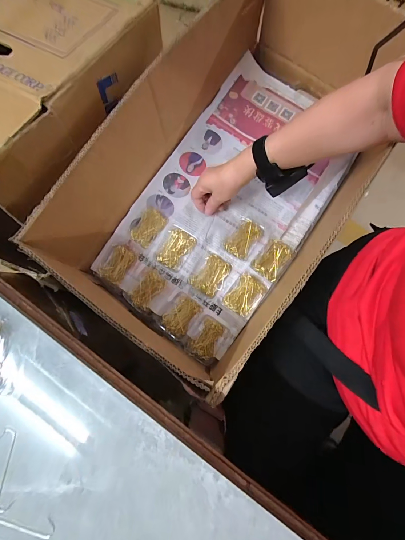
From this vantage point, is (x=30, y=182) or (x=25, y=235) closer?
(x=25, y=235)

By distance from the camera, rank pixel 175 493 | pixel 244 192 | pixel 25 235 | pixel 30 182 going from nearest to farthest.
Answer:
pixel 175 493 → pixel 25 235 → pixel 30 182 → pixel 244 192

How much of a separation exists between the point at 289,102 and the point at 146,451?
26.37 inches

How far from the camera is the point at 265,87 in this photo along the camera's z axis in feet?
1.959

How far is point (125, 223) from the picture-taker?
55.5cm

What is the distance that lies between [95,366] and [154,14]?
60.3cm

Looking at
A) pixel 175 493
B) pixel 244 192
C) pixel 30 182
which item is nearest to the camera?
pixel 175 493

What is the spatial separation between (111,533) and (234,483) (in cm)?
11.3

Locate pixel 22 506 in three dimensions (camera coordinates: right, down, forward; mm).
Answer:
(-154, 203, 238)

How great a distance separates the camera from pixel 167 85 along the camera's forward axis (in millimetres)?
451

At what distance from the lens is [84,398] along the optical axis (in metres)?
0.255

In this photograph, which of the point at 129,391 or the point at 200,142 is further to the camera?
the point at 200,142

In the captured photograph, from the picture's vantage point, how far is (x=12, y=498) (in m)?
0.239

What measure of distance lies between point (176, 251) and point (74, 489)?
367 mm

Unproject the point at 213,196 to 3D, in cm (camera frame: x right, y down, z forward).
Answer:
(2.1, -12.9, 48.5)

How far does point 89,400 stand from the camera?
0.254m

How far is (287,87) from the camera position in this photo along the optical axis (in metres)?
0.598

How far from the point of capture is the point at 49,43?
1.484 ft

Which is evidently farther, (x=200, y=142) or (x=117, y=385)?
(x=200, y=142)

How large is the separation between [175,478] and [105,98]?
58.9cm

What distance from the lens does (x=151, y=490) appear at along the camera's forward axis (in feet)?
0.778

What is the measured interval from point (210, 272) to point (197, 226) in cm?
9.6

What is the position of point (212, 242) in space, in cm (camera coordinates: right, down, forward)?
(2.0, -5.3, 53.5)
